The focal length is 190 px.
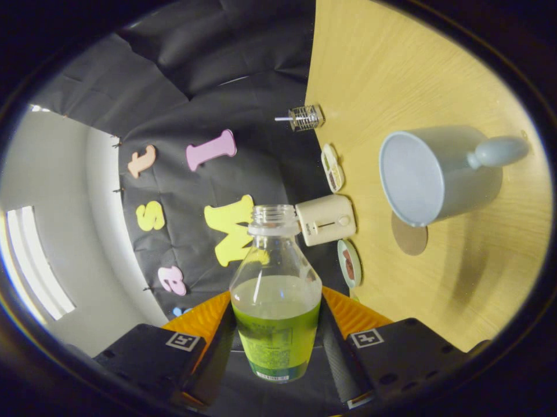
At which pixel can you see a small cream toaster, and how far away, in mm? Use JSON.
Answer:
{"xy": [327, 218], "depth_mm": 489}

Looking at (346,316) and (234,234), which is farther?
(234,234)

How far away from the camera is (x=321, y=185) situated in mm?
773

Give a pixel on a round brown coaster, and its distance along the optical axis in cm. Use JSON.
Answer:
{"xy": [409, 234], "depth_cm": 24.0}

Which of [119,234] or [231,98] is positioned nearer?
[231,98]

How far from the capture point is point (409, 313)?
220mm

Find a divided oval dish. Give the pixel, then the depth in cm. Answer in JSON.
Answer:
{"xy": [332, 168], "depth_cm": 50.0}

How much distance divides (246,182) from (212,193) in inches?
7.62

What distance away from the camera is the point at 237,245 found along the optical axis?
2.954ft

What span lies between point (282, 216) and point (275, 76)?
963mm

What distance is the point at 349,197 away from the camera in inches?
19.13

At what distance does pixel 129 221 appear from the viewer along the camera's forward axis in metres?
1.017

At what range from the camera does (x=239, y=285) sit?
10.4 centimetres

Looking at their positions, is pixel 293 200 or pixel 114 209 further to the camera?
pixel 114 209

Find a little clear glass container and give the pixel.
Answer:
(305, 117)

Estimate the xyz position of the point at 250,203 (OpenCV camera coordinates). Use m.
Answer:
(-0.128, -0.026, 0.848)

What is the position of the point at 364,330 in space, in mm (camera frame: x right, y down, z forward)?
(46, 73, 69)

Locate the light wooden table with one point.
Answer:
[418, 69]

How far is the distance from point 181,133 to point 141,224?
71.6 centimetres

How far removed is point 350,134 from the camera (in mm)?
362

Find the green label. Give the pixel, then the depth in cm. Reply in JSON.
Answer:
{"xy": [277, 342], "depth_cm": 9.0}

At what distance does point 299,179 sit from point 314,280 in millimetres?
708

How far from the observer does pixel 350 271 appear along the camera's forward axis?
477mm
